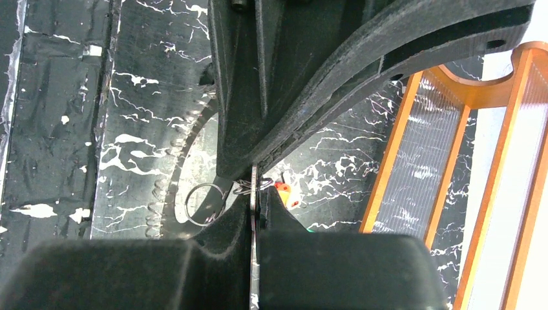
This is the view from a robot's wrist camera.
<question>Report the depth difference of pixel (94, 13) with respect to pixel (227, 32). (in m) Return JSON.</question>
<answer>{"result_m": 0.164}</answer>
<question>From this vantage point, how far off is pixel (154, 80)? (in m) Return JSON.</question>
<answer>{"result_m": 0.304}</answer>
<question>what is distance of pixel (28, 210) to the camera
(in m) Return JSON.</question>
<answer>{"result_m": 0.259}</answer>
